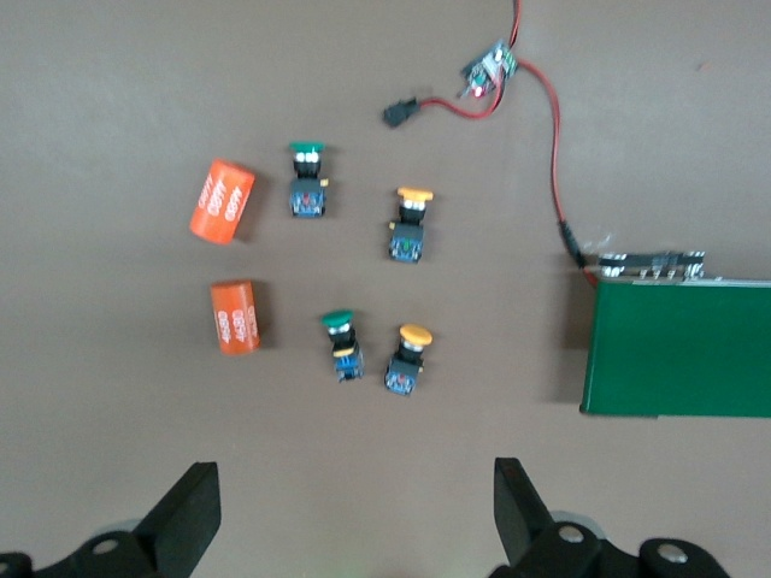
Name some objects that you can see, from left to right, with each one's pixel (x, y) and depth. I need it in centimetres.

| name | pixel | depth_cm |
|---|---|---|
| orange cylinder | [225, 192] | 48.7 |
| orange cylinder | [234, 306] | 52.0 |
| small circuit board | [494, 68] | 48.3 |
| green box | [699, 347] | 48.7 |

